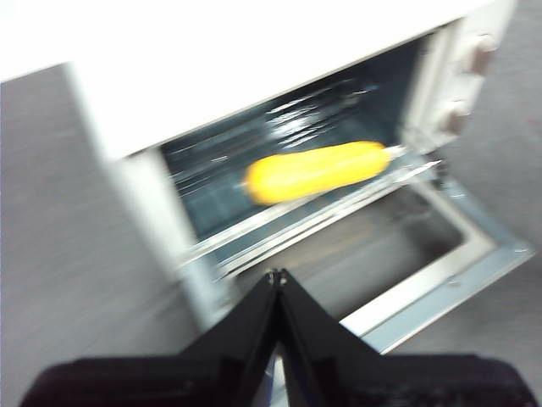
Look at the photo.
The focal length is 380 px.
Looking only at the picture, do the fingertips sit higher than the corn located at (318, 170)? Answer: no
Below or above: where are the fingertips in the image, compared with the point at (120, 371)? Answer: above
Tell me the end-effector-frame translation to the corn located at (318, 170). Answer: 0.036 metres right, 0.023 metres down, 0.233 metres forward
